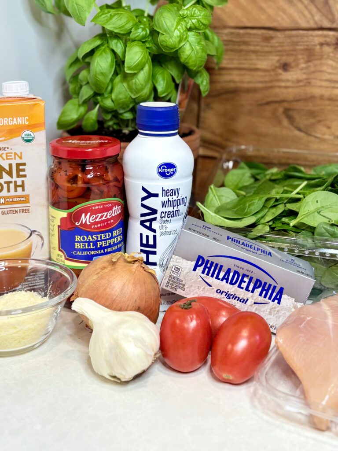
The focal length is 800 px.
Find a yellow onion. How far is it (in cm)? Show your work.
Location: (120, 284)
Edges: (81, 274), (159, 295)
Apparent span = √((159 - 81)² + (295 - 274)²) = 81 px
Actual span ≈ 6.9 cm
Distance from the camera = focal length · actual span / apparent span = 800 · 6.9 / 81 = 68.1 cm
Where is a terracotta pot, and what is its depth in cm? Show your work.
Location: (183, 129)
Edges: (64, 137), (199, 138)
Apparent span = √((199 - 64)² + (138 - 137)²) = 135 px
Actual span ≈ 14.4 cm
Distance from the camera = focal length · actual span / apparent span = 800 · 14.4 / 135 = 85.3 cm
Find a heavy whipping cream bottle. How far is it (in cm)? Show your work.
Location: (156, 184)
Edges: (159, 101), (162, 302)
Apparent span = √((162 - 159)² + (302 - 101)²) = 201 px
Actual span ≈ 18.0 cm
Distance from the camera = focal length · actual span / apparent span = 800 · 18.0 / 201 = 71.6 cm
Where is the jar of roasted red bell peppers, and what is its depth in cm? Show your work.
Location: (85, 199)
Edges: (78, 274), (87, 135)
Apparent span = √((87 - 78)² + (274 - 135)²) = 139 px
Actual span ≈ 12.5 cm
Distance from the camera = focal length · actual span / apparent span = 800 · 12.5 / 139 = 71.9 cm
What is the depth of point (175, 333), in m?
0.643
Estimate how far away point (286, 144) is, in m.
0.968
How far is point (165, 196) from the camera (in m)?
0.718
